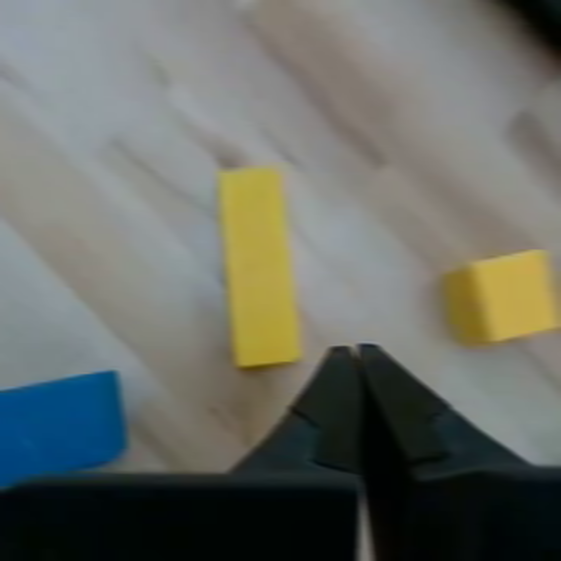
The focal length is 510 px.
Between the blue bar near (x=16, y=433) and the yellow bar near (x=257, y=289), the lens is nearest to the blue bar.
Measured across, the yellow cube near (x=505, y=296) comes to 3 centimeters.
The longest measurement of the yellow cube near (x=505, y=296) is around 4 centimeters.
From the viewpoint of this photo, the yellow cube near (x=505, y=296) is 18 centimeters away.
